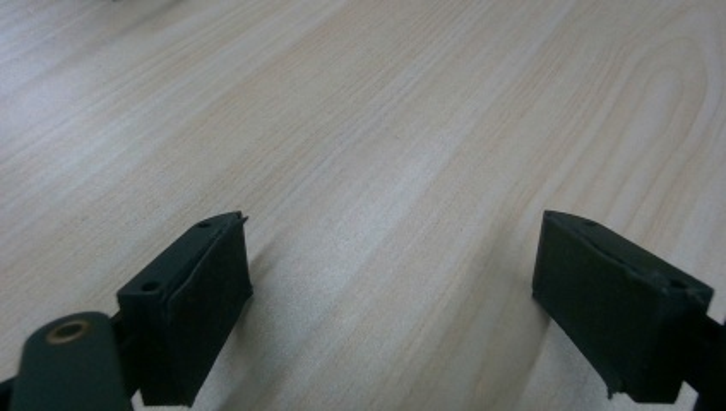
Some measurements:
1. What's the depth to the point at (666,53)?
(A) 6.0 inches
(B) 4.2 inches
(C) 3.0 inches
A
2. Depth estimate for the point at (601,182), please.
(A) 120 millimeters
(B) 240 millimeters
A
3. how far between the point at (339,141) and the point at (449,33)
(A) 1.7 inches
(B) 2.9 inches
B
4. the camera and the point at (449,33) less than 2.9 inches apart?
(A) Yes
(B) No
B
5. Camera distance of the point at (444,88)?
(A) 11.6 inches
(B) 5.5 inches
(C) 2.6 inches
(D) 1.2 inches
B
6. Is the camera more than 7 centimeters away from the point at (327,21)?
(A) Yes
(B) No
A
